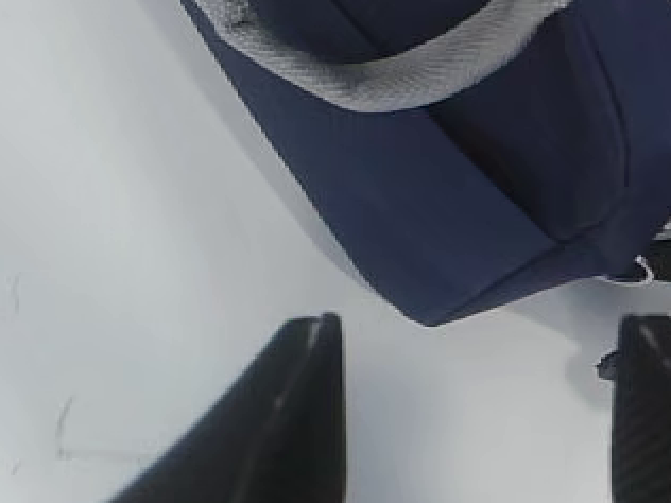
More than 24 centimetres between the camera and the spot at pixel (595, 480)? Yes or no?
yes
Taking the spot at pixel (627, 60) as the closer one, how much farther is the spot at pixel (190, 113)? I need it in cm.
16.0 centimetres behind.
The spot at pixel (379, 81) is how far from the camera? I need it in cm.
Close to 29.7 centimetres.
I'd like to know the distance between the spot at pixel (190, 113) and the spot at pixel (379, 81). I need it in cm.
~12.3 centimetres
Estimate the true distance between the spot at pixel (595, 480) and the spot at pixel (264, 436). I need it in cm.
roughly 36.7 centimetres
What is the true 3D distance from the spot at pixel (198, 226) to the spot at pixel (627, 60)? I need it in cm.
Best guess: 20.1 centimetres.
Relative to the spot at pixel (264, 436), how far back does the spot at pixel (417, 321) sit? I need it in cm.
About 31.4 centimetres further away.
The spot at pixel (198, 226): less than 80 centimetres from camera? Yes or no?
yes
